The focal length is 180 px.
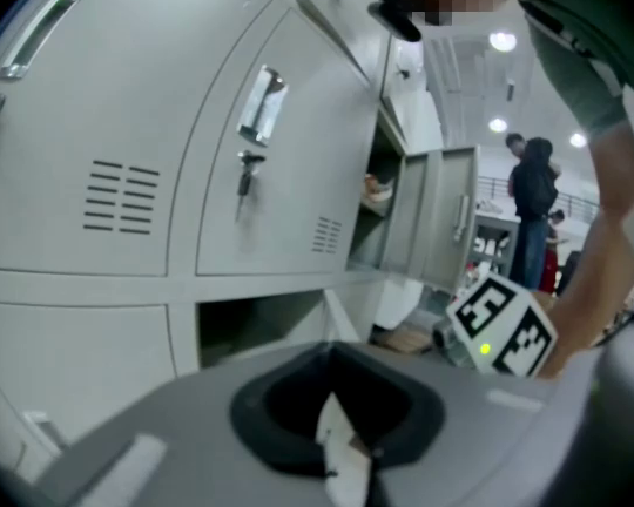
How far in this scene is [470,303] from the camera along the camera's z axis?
0.124m

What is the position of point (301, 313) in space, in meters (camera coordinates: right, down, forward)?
(-0.042, 0.156, 0.443)

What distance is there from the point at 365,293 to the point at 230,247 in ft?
1.383

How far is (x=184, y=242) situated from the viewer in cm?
16.5

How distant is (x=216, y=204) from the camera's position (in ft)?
0.593

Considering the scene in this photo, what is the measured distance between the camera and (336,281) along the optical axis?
0.383m

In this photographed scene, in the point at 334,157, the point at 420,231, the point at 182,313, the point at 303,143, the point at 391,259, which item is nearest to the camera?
the point at 182,313

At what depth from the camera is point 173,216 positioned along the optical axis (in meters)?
0.151

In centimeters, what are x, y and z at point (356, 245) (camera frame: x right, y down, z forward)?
(15.8, -3.1, 69.9)

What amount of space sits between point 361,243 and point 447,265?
34.0cm

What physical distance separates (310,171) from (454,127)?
6.824 metres

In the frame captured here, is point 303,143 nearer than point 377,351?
No

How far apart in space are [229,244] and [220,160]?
0.097 meters

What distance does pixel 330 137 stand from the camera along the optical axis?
0.908ft

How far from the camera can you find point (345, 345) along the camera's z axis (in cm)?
10.1

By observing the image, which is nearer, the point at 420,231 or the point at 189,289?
the point at 189,289

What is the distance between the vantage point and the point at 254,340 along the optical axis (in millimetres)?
439

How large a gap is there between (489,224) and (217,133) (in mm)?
1725

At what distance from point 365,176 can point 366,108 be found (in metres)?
0.226

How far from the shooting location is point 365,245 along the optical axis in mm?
670

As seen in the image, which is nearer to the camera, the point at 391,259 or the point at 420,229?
the point at 420,229

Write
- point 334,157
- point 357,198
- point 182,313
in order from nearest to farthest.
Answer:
point 182,313
point 334,157
point 357,198

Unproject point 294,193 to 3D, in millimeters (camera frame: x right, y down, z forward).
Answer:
(-34, -89, 254)
